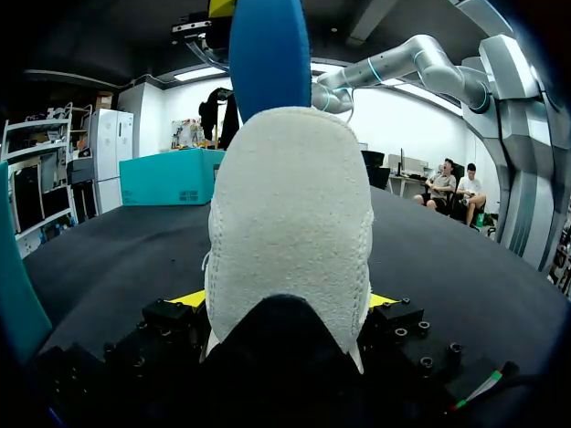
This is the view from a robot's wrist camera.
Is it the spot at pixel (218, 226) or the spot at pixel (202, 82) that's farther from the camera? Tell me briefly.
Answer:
My answer is the spot at pixel (202, 82).
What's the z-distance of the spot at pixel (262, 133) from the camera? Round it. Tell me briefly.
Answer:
Its depth is about 6 cm.
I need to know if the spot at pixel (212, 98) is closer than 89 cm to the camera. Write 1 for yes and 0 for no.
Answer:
0
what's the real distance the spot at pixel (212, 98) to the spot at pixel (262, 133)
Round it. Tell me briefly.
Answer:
Approximately 258 cm.
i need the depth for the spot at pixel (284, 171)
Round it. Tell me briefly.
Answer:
Depth: 6 cm.
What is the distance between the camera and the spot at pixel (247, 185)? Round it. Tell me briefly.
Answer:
Roughly 6 cm from the viewpoint.
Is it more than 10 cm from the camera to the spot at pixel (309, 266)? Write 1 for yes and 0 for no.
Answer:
0
